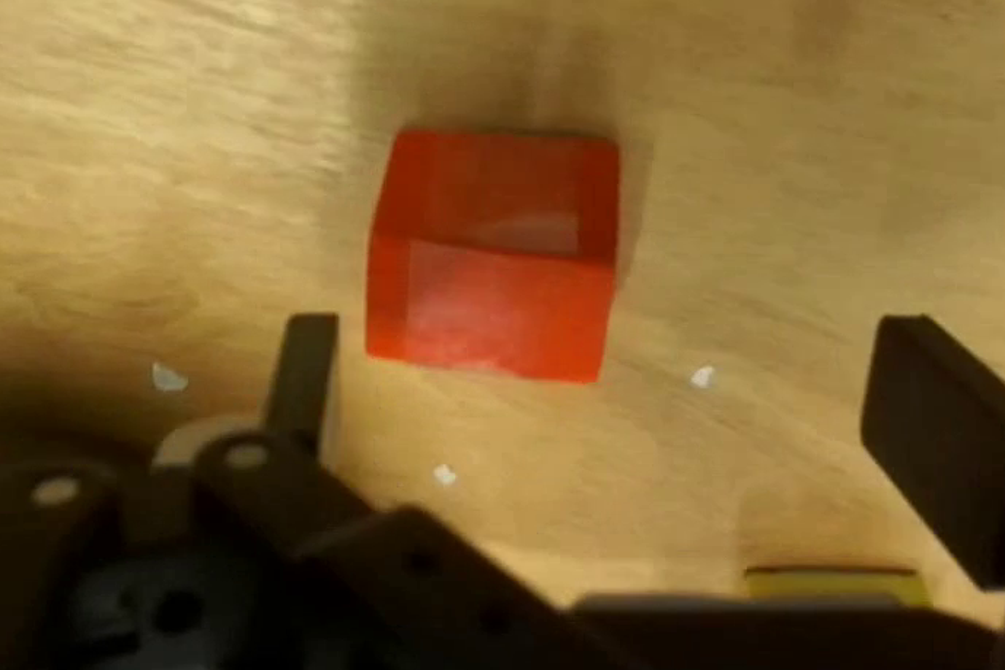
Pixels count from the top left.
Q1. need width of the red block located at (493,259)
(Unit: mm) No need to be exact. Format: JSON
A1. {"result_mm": 39}

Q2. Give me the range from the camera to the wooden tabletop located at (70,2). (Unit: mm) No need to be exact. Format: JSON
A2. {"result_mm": 191}

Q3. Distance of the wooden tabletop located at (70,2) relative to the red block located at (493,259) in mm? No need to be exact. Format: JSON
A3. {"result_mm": 90}

